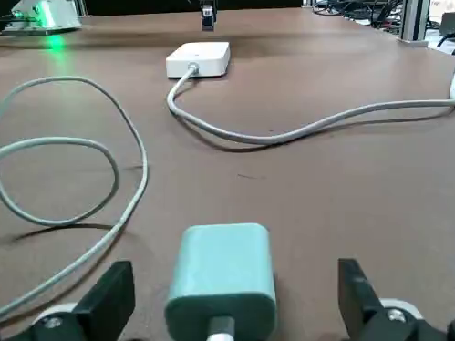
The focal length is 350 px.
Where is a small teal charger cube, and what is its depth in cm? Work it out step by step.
Position in the image: (221, 277)
Edges: (170, 288), (274, 283)
Apparent span = sqrt((274 - 170)^2 + (288 - 283)^2) = 104 px
True span ≈ 4.0 cm
Depth = focal length * true span / apparent span = 350 * 4.0 / 104 = 13.5 cm
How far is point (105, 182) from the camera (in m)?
0.256
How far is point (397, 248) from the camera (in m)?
0.185
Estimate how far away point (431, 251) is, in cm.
18.2
